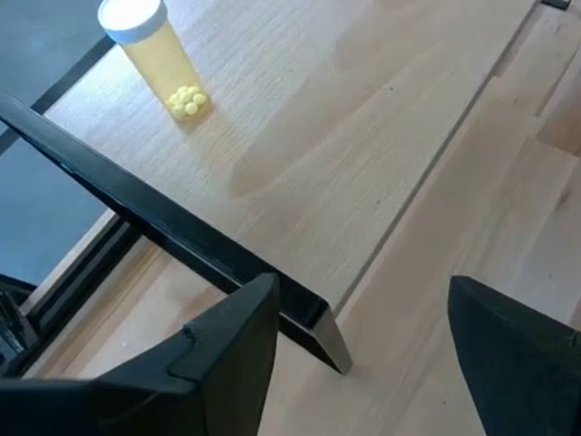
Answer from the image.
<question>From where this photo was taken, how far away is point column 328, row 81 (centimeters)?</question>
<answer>22.6 cm.</answer>
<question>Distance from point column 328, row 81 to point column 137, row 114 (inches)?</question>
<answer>4.0 in.</answer>
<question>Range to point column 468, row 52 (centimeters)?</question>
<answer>21.8 cm.</answer>
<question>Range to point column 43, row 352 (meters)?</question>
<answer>0.355 m.</answer>
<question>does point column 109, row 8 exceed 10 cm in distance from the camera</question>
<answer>Yes.</answer>
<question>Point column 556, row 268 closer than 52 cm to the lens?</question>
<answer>Yes.</answer>
